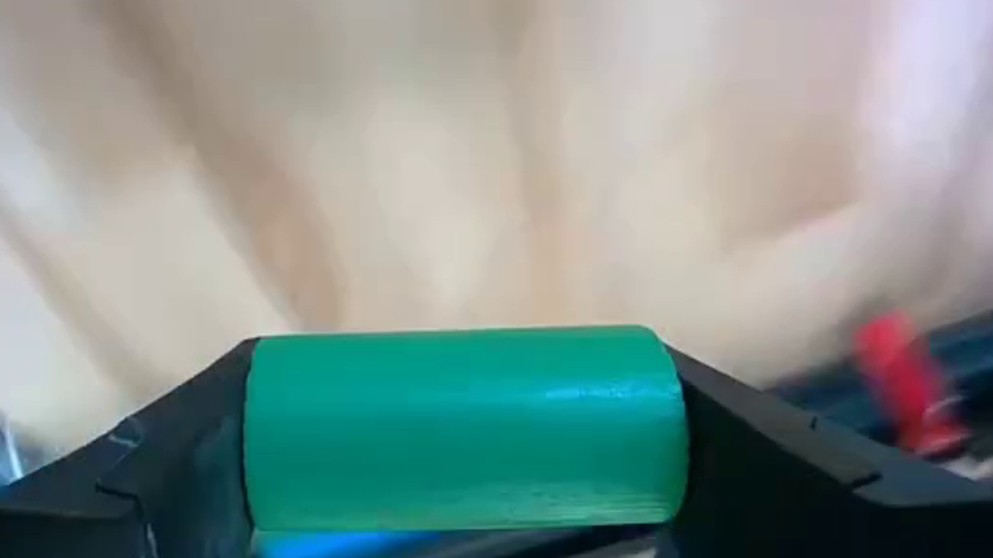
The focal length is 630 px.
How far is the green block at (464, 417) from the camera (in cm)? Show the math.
True size ≈ 2.7 cm
Edges: (462, 332), (468, 528)
Size in pixels = sqrt((468 - 462)^2 + (528 - 332)^2) = 196 px
Depth = focal length * true size / size in pixels = 630 * 2.7 / 196 = 8.7 cm
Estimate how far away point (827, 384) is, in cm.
23.9
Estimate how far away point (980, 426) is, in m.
0.24
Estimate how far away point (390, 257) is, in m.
0.17
